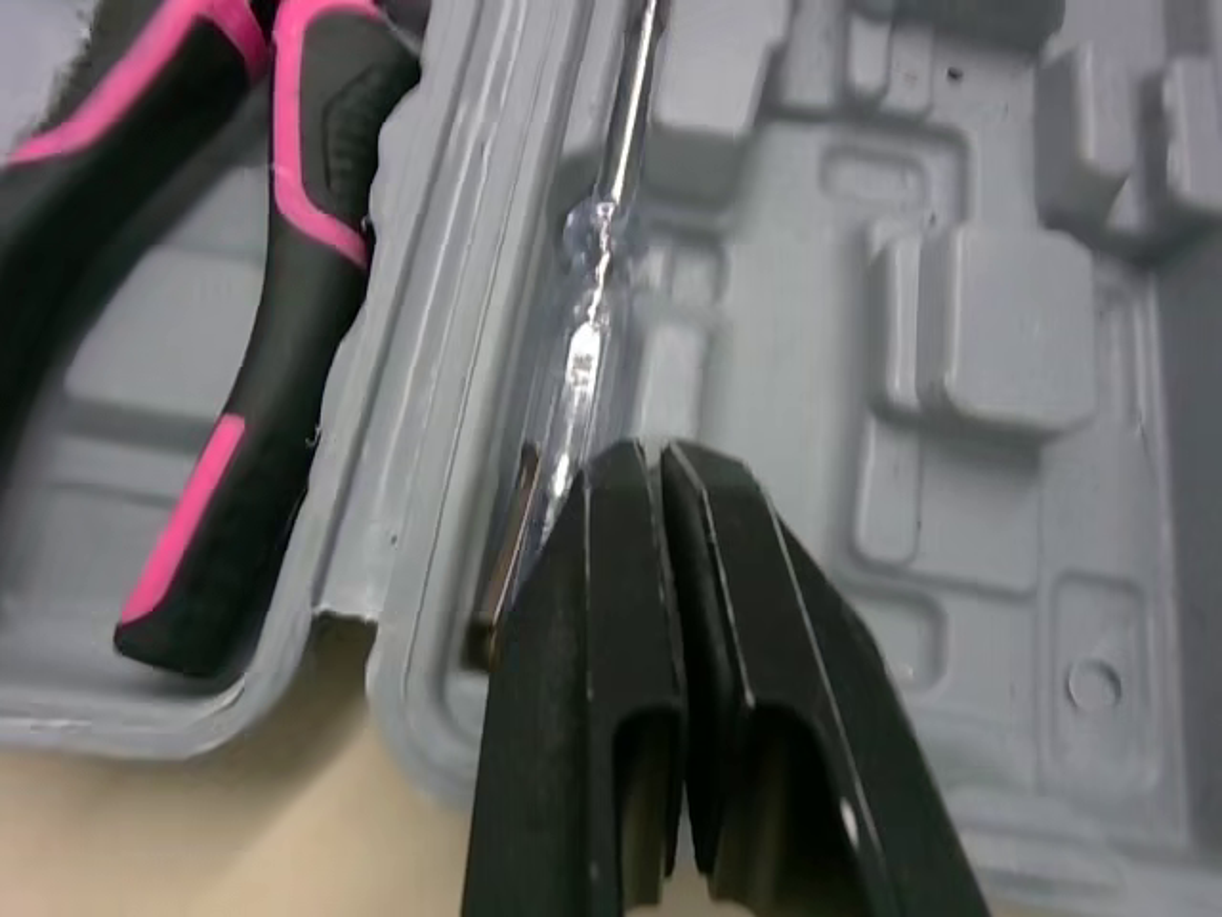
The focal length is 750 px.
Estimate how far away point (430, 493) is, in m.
0.09
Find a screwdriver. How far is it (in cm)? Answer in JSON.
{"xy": [579, 405], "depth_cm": 10.6}
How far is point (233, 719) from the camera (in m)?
0.09
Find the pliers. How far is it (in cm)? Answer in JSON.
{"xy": [167, 67], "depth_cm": 10.4}
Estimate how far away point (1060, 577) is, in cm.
10.8
